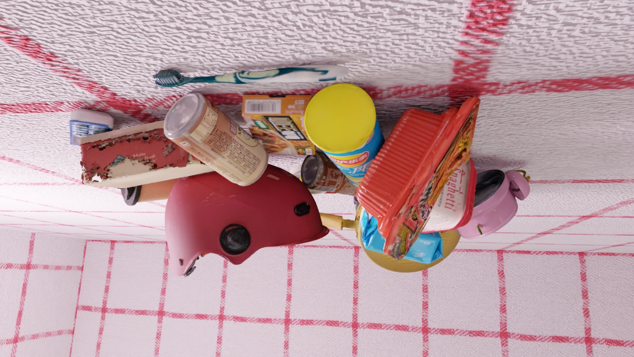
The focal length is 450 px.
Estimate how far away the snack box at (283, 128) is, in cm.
55.0
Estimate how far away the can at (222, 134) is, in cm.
51.3
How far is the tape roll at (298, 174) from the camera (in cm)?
79.0
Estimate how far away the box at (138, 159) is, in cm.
57.9
